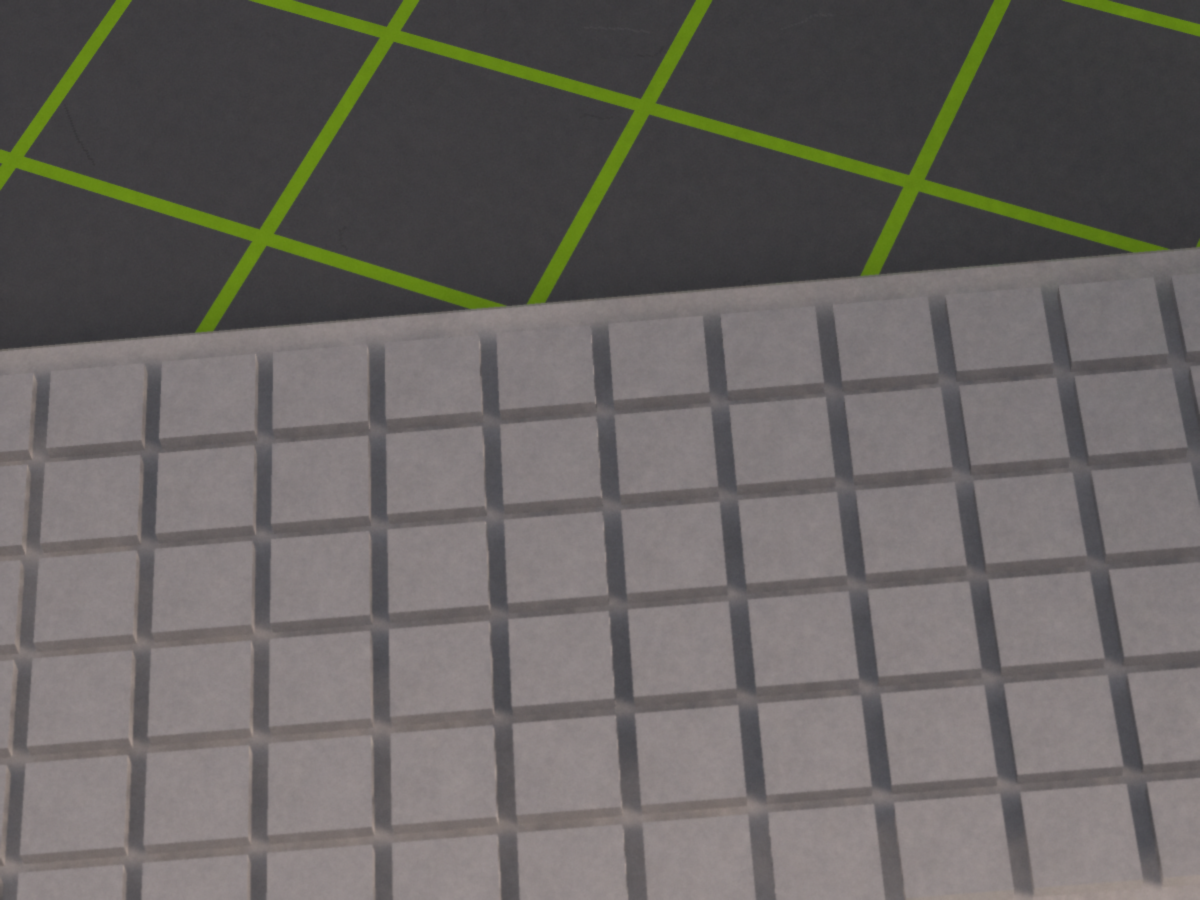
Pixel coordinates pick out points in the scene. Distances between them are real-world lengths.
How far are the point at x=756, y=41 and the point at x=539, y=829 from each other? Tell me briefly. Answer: Roughly 0.177 m.
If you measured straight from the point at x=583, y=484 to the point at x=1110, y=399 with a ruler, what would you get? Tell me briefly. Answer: Straight line: 0.087 m.
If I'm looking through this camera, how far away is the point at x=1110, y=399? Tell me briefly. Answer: I'd estimate 0.495 m.
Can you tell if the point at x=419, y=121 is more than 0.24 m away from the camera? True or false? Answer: True.
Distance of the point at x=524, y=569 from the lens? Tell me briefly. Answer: Maybe 0.484 m.
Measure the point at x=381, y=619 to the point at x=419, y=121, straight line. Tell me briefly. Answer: Best guess: 0.118 m.
